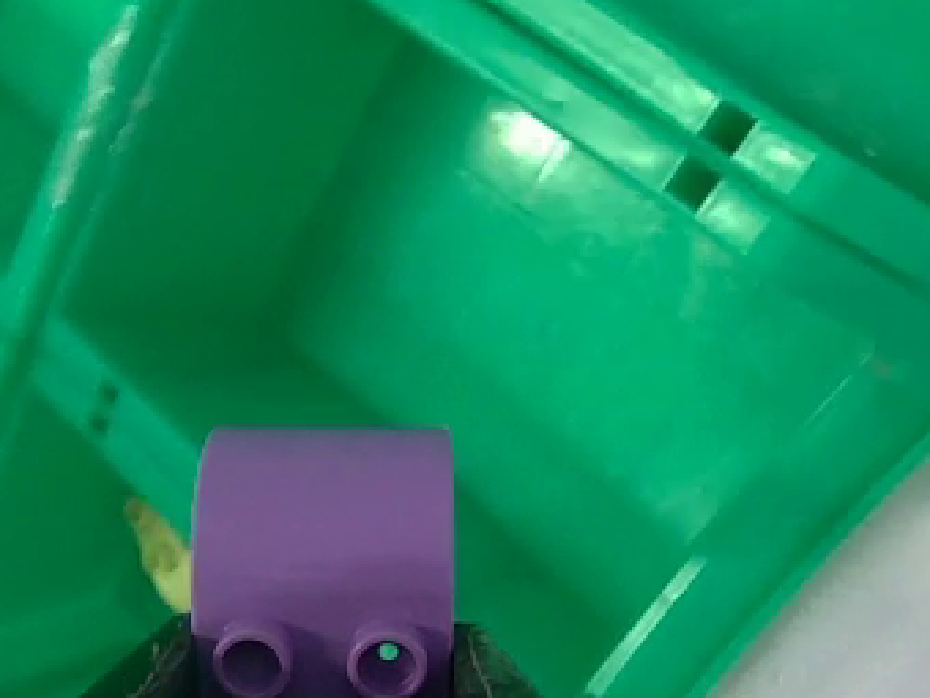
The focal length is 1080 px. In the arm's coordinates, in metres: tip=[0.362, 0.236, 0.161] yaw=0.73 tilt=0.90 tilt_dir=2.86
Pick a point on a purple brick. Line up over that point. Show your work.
Purple brick: at (321, 573)
Spot straight below the gripper: (327, 644)
Error right in the picture ≈ 0.008 m
Error up in the picture ≈ 0.014 m
Picture right, in the arm's axes = (cos(yaw), sin(yaw)) = (cos(0.73), sin(0.73)) = (0.745, 0.667)
Picture up, in the arm's axes = (-sin(yaw), cos(yaw)) = (-0.667, 0.745)
Move = error right × picture right + error up × picture up = 0.008 × (0.745, 0.667) + 0.014 × (-0.667, 0.745) = (-0.003, 0.016) m
Goal = tip + move = (0.362, 0.236) + (-0.003, 0.016) = (0.359, 0.252) m
Length of the move = √((-0.003)² + 0.016²) = 0.016 m
Already lined up (within 0.02 m)? 0.016 < 0.02, so yes
